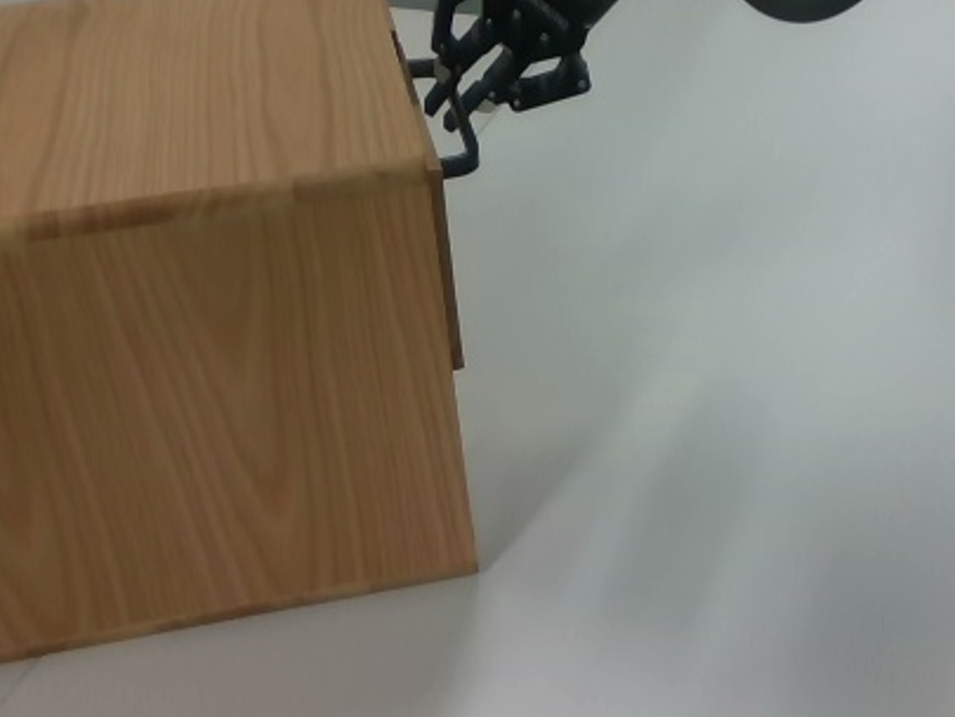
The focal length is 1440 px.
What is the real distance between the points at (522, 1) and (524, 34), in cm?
2.4
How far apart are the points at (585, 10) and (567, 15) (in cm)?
1.3
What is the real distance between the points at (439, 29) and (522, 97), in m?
0.08
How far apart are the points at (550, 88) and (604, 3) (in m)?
0.08
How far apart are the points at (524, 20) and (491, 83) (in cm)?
5.2
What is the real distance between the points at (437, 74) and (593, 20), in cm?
11.9
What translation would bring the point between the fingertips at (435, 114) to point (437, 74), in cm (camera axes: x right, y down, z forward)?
0.3, -2.4, -2.4
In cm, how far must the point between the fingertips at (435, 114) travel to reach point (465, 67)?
5.1
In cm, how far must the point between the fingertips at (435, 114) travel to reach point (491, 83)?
5.2
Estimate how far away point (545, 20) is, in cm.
96.8
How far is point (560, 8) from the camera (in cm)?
93.4
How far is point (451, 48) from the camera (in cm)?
98.3
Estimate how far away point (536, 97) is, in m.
1.00
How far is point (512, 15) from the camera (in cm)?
95.6
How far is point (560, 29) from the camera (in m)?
0.97
